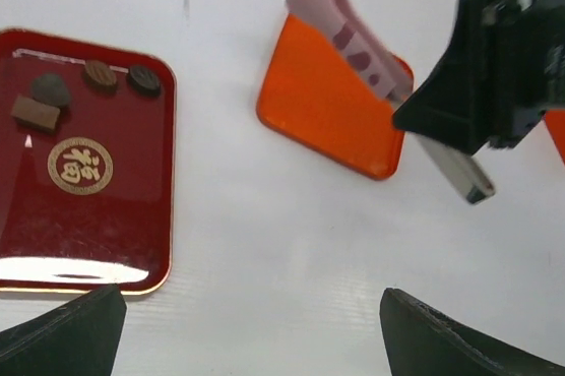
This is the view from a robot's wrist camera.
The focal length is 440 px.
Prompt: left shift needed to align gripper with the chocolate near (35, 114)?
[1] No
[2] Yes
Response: 2

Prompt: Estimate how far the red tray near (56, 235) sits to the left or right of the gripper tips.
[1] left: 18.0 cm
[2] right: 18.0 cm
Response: 1

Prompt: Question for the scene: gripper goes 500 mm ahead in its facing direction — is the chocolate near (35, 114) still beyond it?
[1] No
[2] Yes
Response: 1

